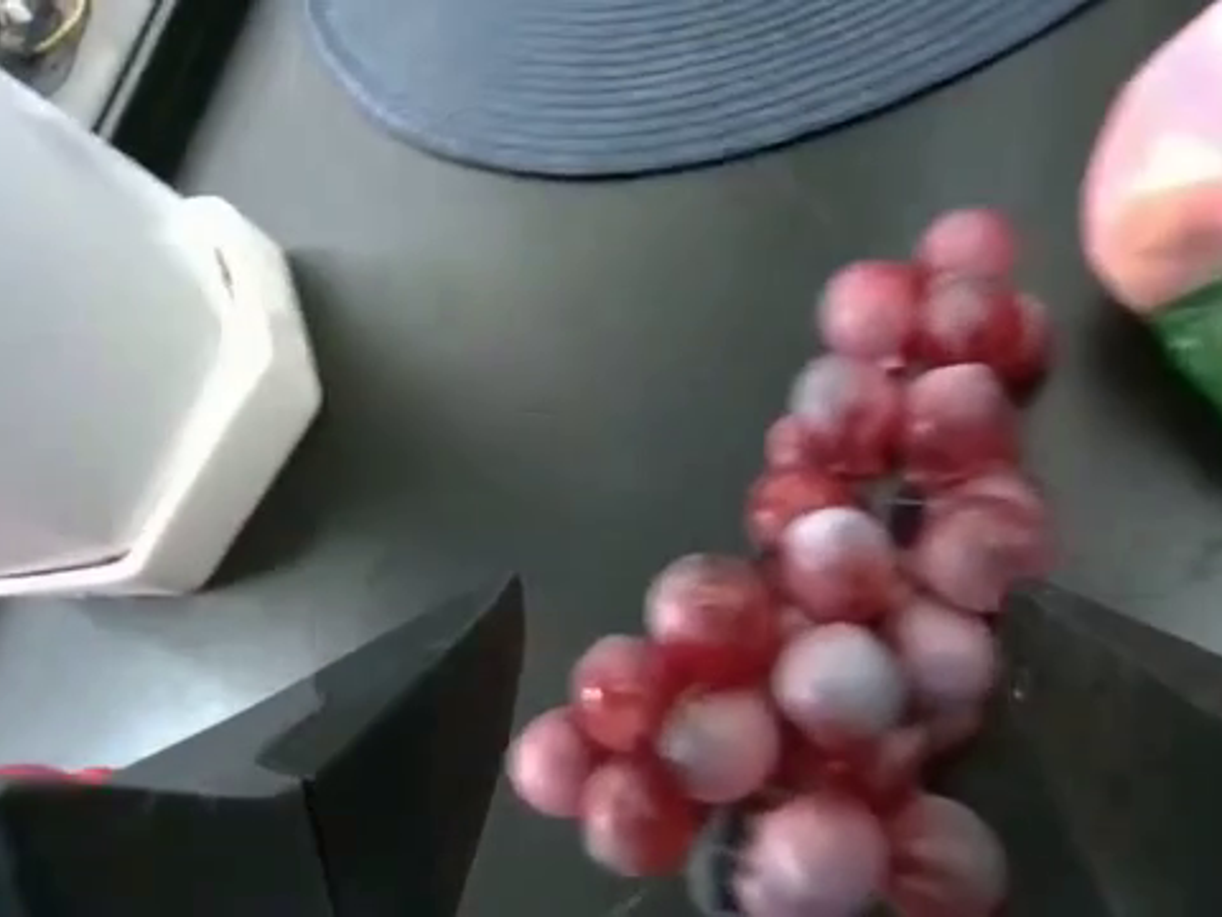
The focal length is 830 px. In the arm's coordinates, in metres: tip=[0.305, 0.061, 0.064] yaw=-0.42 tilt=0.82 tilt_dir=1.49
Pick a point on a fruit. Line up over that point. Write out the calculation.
Fruit: pixel (714, 610)
Spot straight below the gripper: (794, 634)
Gap right in the image: about -0.011 m
Gap up in the image: about 0.004 m
Image right, in the arm's axes = (cos(yaw), sin(yaw)) = (cos(-0.42), sin(-0.42)) = (0.913, -0.408)
Image up, in the arm's axes = (-sin(yaw), cos(yaw)) = (0.408, 0.913)
Move = gap right * image right + gap up * image up = -0.011 * (0.913, -0.408) + 0.004 * (0.408, 0.913) = (-0.008, 0.008) m
Target = tip + move = (0.305, 0.061) + (-0.008, 0.008) = (0.297, 0.069) m
Length of the move = sqrt((-0.008)^2 + 0.008^2) = 0.011 m
Already lined up (within 0.02 m)? 0.011 < 0.02, so yes
